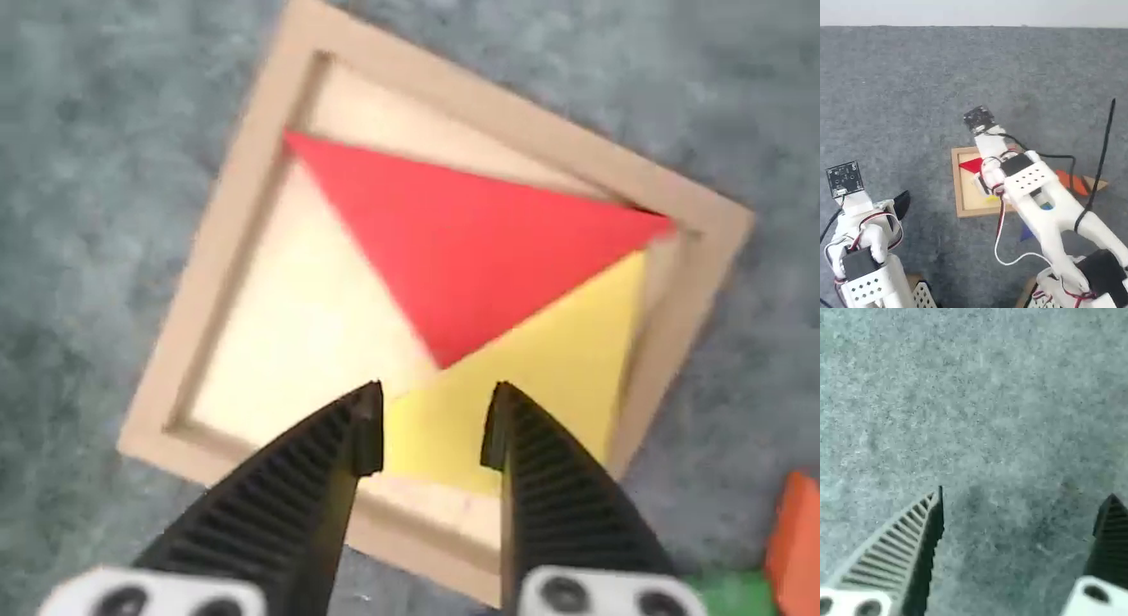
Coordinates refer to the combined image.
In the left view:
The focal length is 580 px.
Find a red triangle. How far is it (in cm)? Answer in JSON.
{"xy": [474, 258], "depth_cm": 14.6}
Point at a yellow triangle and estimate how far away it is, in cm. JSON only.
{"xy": [564, 355], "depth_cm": 14.9}
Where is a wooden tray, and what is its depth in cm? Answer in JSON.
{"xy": [228, 236], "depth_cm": 14.2}
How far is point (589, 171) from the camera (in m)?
0.14
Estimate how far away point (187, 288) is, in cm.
14.4
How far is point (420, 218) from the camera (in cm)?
14.5
